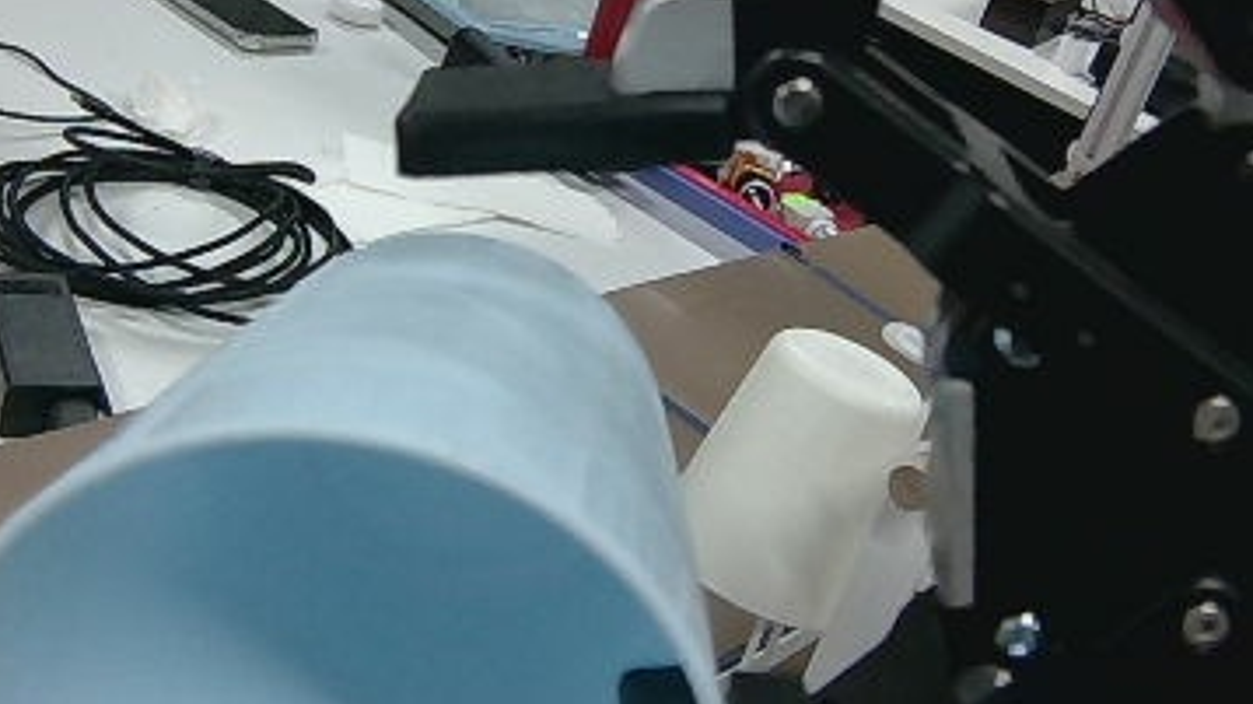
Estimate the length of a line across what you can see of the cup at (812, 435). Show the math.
True span ≈ 9.7 cm
Edge pixels: (731, 599), (858, 345)
Apparent span = √((858 - 731)² + (599 - 345)²) = 284 px
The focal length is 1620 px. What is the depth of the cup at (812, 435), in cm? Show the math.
Depth = focal length · true span / apparent span = 1620 · 9.7 / 284 = 55.3 cm
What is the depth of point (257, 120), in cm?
117.5
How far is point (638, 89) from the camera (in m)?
0.175
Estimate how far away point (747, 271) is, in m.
1.012
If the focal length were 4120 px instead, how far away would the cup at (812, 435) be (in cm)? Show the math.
Depth = focal length · true span / apparent span = 4120 · 9.7 / 284 = 140.7 cm
